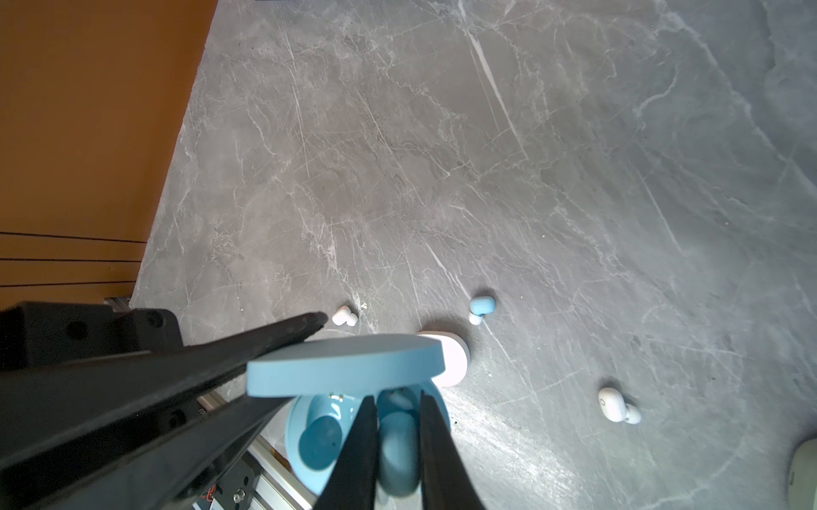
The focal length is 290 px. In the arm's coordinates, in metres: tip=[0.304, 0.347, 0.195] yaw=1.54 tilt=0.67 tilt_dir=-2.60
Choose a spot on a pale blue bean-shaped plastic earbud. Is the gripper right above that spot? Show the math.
Pale blue bean-shaped plastic earbud: pixel (397, 446)
Where the gripper would land: (478, 327)
Offset right in the image ≈ 0.007 m (as if seen from straight overhead; perspective puts the point's pixel left of the landing spot)
Offset up in the image ≈ 0.001 m
Image right, in the arm's axes = (cos(yaw), sin(yaw)) = (cos(1.54), sin(1.54)) = (0.031, 1.000)
Image up, in the arm's axes = (-sin(yaw), cos(yaw)) = (-1.000, 0.031)
Move = offset right · image right + offset up · image up = 0.007 · (0.031, 1.000) + 0.001 · (-1.000, 0.031) = (-0.001, 0.007) m
New position = tip + move = (0.304, 0.347) + (-0.001, 0.007) = (0.303, 0.354) m
Length of the move = √((-0.001)² + 0.007²) = 0.007 m
Lined up (within 0.02 m)? 0.007 < 0.02, so yes
